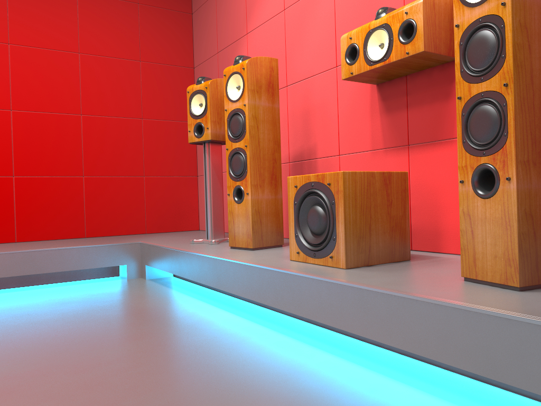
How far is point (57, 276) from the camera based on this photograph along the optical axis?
10.3ft

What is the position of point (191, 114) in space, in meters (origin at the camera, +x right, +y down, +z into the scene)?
(-0.50, -0.56, 2.97)

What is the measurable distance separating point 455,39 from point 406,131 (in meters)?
0.84

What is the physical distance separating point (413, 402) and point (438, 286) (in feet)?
1.11

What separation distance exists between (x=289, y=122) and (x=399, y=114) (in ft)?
3.06

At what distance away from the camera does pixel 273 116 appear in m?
2.56

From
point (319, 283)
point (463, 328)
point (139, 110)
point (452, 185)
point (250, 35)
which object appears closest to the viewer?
point (463, 328)

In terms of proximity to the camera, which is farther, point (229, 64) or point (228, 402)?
point (229, 64)

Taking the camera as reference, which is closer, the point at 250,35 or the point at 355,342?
the point at 355,342

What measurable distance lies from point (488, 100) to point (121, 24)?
138 inches

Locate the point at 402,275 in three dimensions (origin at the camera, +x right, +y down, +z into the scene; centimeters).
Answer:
(44, 24, 155)

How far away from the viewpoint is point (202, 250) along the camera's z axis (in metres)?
2.52

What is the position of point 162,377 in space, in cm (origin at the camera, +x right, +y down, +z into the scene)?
(-32, 51, 138)

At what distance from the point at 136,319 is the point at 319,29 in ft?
6.25

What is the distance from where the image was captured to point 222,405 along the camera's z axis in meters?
1.18

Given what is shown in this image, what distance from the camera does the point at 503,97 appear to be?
1.26 metres

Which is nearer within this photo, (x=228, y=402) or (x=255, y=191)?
(x=228, y=402)

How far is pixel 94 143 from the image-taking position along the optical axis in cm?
386

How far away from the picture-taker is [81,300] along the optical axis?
254cm

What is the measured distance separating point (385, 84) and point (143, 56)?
2.52 metres

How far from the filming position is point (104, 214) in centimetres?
389

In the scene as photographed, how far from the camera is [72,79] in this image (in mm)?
3773

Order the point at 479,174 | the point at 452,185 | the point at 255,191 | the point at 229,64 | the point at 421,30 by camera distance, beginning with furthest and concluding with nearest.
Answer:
the point at 229,64
the point at 255,191
the point at 452,185
the point at 421,30
the point at 479,174
